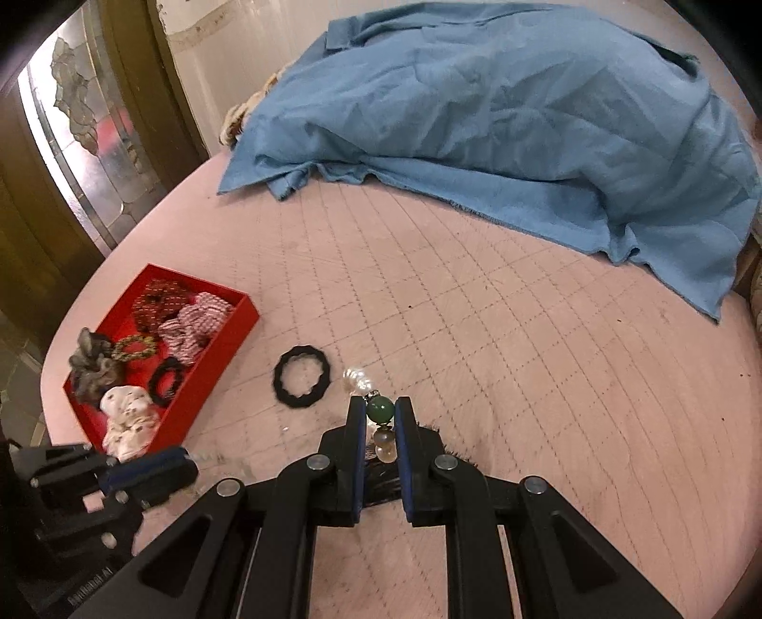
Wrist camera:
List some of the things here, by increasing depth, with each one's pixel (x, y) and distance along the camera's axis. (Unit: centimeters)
- red box: [200, 379]; 23.2 cm
- black hair tie: [318, 391]; 23.6 cm
- black hair tie: [171, 364]; 25.2 cm
- pink checkered scrunchie: [185, 336]; 25.8 cm
- dark red scrunchie: [161, 301]; 28.9 cm

